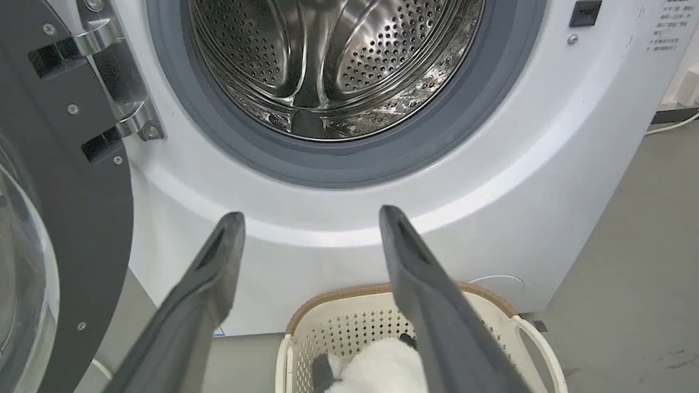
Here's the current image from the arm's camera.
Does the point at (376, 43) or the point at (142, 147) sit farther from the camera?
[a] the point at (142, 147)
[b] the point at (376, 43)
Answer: b
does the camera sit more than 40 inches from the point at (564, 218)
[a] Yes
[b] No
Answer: b
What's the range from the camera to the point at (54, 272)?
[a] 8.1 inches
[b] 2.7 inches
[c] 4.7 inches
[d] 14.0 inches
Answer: a
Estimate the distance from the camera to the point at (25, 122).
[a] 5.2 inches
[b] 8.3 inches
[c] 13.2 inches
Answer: b
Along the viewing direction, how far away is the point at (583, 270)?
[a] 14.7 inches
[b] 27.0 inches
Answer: b
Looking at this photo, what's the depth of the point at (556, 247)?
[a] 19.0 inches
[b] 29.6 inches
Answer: a
